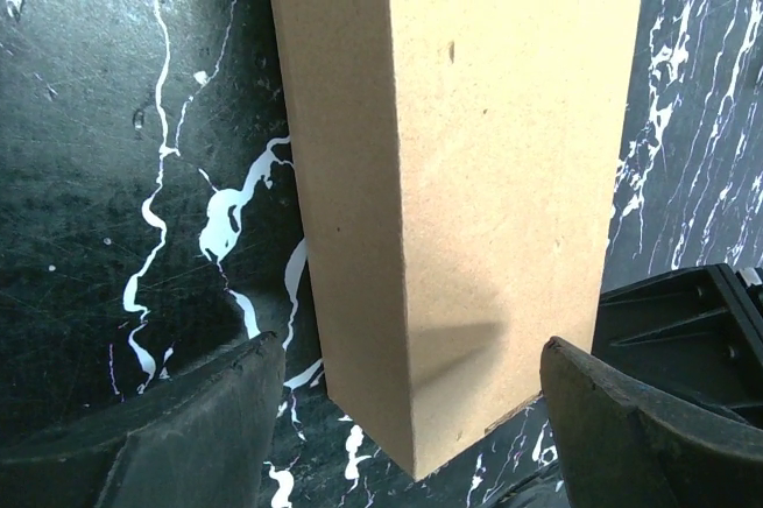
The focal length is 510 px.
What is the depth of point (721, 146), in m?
0.372
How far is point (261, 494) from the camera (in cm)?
18.6
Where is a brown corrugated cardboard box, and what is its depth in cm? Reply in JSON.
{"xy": [457, 96], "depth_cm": 11.2}
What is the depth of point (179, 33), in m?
0.116
